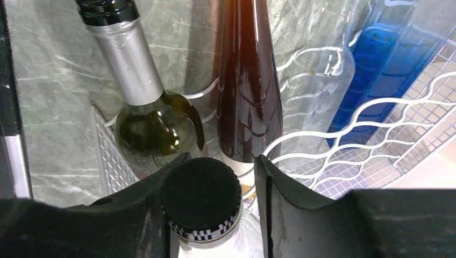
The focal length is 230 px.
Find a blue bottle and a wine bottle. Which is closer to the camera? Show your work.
Blue bottle: pixel (403, 38), depth ≈ 24.1 cm
Wine bottle: pixel (249, 107), depth ≈ 21.3 cm
Comparison: 21.3 < 24.1
Closer: wine bottle
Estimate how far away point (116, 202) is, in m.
0.069
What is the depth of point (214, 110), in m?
0.261
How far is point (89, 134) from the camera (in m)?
0.229
